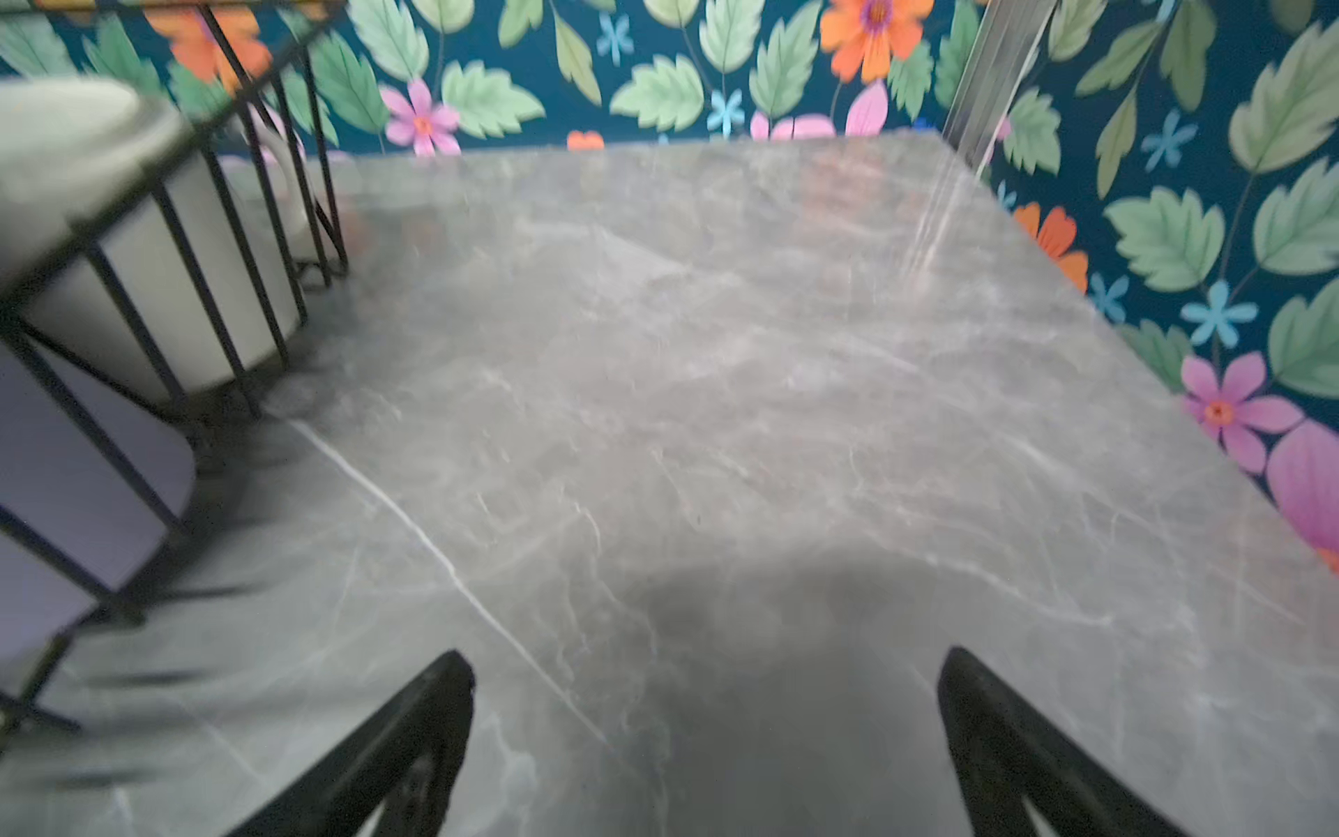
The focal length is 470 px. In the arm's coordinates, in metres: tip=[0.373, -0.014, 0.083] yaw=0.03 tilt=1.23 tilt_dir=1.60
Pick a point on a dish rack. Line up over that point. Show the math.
Dish rack: pixel (206, 132)
Going straight down, the gripper lands at: (697, 746)
Error right in the picture ≈ -0.140 m
Error up in the picture ≈ 0.116 m
Picture right, in the arm's axes = (cos(yaw), sin(yaw)) = (cos(0.03), sin(0.03)) = (1.000, 0.030)
Picture up, in the arm's axes = (-sin(yaw), cos(yaw)) = (-0.030, 1.000)
Move = error right · picture right + error up · picture up = -0.140 · (1.000, 0.030) + 0.116 · (-0.030, 1.000) = (-0.143, 0.112) m
New position = tip + move = (0.373, -0.014) + (-0.143, 0.112) = (0.230, 0.098) m
Distance to move = √((-0.143)² + 0.112²) = 0.182 m
Lined up before moving (within 0.02 m)? 0.182 ≥ 0.02, so no
